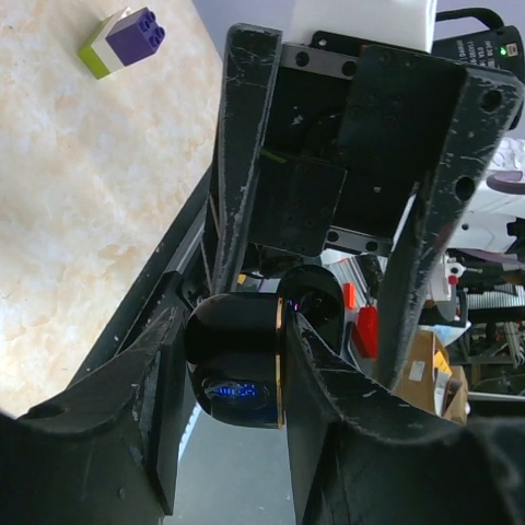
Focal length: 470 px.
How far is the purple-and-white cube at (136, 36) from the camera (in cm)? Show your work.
True size ≈ 4.8 cm
Opposite edges: (114, 51), (156, 24)
Size in pixels = √((156 − 114)² + (51 − 24)²) = 50 px
Depth = focal length × true size ÷ size in pixels = 470 × 4.8 ÷ 50 = 45.1 cm
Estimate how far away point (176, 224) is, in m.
0.56
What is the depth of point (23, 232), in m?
0.39
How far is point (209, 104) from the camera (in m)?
0.66
